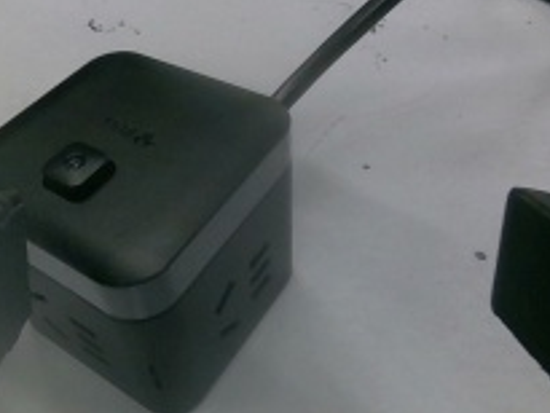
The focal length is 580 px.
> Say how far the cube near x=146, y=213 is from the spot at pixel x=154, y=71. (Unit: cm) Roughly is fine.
5 cm
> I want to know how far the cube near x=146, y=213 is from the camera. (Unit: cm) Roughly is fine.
11 cm
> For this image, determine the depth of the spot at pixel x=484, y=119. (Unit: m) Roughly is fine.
0.21 m
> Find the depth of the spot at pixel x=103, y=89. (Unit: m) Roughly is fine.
0.14 m
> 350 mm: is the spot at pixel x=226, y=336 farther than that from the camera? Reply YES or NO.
NO
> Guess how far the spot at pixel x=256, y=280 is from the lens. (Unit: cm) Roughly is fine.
14 cm
